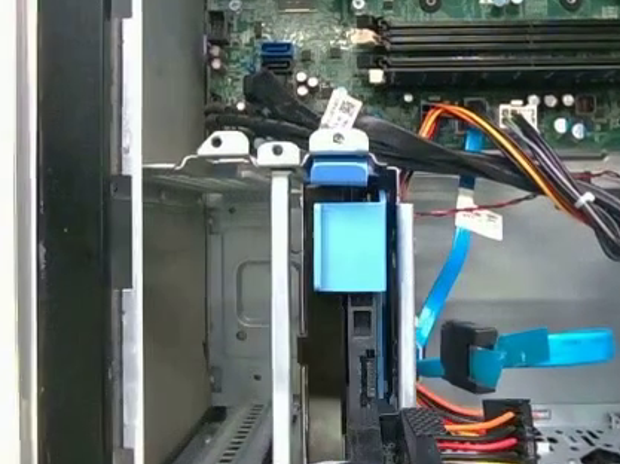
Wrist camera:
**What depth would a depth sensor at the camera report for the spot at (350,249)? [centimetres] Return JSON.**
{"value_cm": 17.3}

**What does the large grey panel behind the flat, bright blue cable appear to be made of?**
Bare metal

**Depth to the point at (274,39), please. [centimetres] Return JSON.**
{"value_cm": 31.5}

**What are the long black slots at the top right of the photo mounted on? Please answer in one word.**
Motherboard

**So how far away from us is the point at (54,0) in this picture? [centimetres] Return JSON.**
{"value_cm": 16.3}

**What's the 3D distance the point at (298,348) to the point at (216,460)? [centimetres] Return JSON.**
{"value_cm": 8.8}

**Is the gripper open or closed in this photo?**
The state of the gripper cannot be determined, as no gripper fingers are clearly visible.

